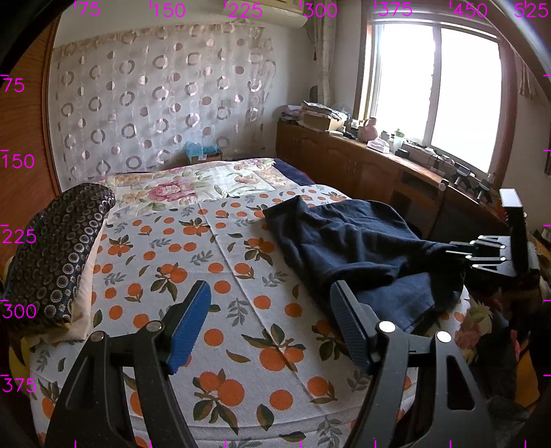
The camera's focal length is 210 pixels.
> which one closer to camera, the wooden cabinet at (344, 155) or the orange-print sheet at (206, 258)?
Comparing how far the wooden cabinet at (344, 155) and the orange-print sheet at (206, 258) are from the camera, the nearer is the orange-print sheet.
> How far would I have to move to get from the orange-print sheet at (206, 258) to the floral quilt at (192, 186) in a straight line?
In the real scene, the orange-print sheet at (206, 258) and the floral quilt at (192, 186) are separated by 83.6 cm, point to point.
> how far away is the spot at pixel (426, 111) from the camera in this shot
The spot at pixel (426, 111) lies at roughly 114.7 cm from the camera.
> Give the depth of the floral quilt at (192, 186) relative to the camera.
In camera coordinates, the floral quilt at (192, 186) has a depth of 101.3 cm.
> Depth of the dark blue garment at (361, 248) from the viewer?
The image puts the dark blue garment at (361, 248) at a depth of 28.1 cm.
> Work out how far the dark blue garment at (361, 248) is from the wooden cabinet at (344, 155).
The Euclidean distance from the dark blue garment at (361, 248) to the wooden cabinet at (344, 155) measures 142.2 cm.
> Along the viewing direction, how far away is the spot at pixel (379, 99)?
The estimated depth of the spot at pixel (379, 99) from the camera is 147.2 cm.
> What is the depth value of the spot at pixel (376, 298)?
Along the camera's viewing axis, the spot at pixel (376, 298) is 20.7 cm out.
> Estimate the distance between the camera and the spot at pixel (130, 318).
The spot at pixel (130, 318) sits 18.9 cm from the camera.
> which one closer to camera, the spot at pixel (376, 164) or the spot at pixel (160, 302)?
Weighing the spot at pixel (376, 164) against the spot at pixel (160, 302) for camera distance, the nearer is the spot at pixel (160, 302).
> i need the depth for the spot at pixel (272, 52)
The camera depth at the spot at pixel (272, 52) is 153.0 cm.
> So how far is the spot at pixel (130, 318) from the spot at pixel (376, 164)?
Going straight from the spot at pixel (130, 318) to the spot at pixel (376, 164) covers 151.7 cm.
